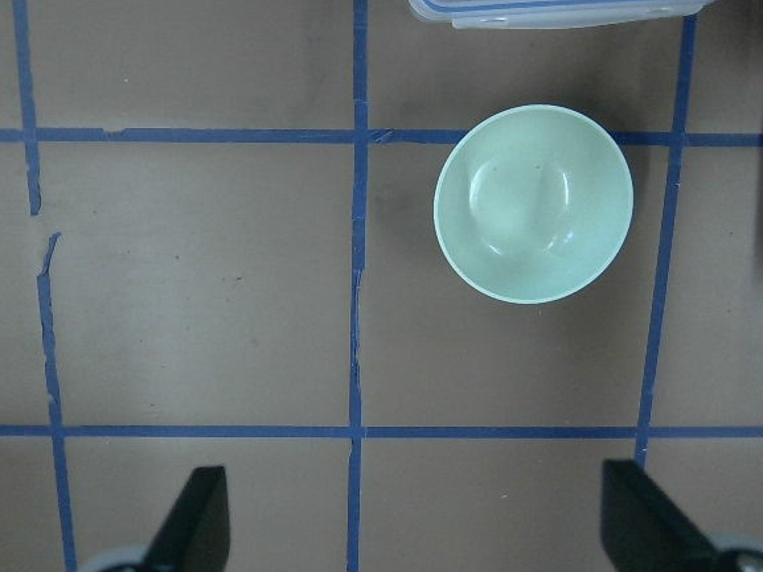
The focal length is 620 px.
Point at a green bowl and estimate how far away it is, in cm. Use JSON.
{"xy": [534, 189], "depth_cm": 46.4}
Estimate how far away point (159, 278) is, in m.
0.479
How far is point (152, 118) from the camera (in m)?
0.454
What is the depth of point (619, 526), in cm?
13.5
